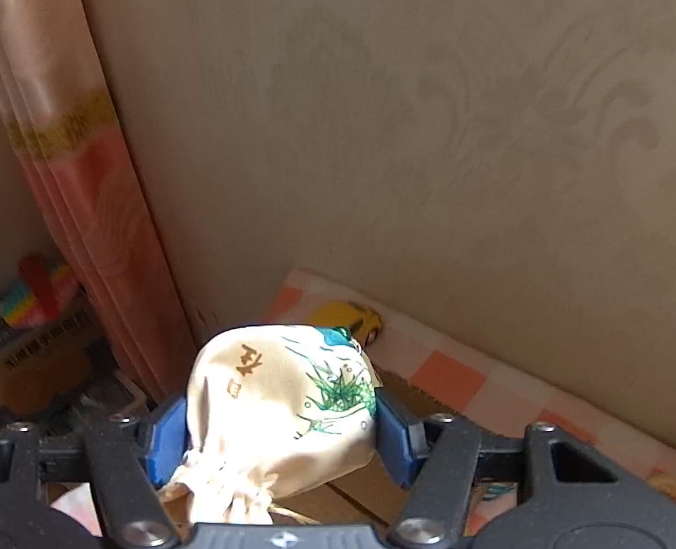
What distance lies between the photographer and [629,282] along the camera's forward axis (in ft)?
0.92

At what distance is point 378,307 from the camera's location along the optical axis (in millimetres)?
468

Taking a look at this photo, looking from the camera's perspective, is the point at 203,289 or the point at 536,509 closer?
the point at 536,509

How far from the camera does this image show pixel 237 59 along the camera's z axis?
420 millimetres

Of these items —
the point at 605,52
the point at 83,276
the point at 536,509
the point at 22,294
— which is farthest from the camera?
the point at 22,294

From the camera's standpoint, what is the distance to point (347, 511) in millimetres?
282

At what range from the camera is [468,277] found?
0.38 metres

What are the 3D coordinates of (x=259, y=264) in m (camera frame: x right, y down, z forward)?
(-0.102, -0.013, 0.601)

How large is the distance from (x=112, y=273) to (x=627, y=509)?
0.75 m

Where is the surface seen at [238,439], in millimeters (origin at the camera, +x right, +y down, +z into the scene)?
(-27, 46, 121)

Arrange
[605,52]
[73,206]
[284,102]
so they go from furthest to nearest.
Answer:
[73,206], [284,102], [605,52]

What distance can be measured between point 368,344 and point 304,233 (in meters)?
0.15

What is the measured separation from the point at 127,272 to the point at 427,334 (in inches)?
20.50

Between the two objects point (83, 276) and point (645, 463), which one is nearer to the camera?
point (645, 463)

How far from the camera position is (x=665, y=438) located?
303mm

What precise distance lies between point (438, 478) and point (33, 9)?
67.9 cm

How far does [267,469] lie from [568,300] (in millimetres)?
286

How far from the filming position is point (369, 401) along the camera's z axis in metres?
0.14

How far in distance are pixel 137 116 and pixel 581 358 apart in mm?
634

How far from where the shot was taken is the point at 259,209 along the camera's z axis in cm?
53.3

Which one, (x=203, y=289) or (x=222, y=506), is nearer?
(x=222, y=506)

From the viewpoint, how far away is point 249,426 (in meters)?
0.12

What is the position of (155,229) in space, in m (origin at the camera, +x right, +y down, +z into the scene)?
(-0.320, -0.082, 0.775)
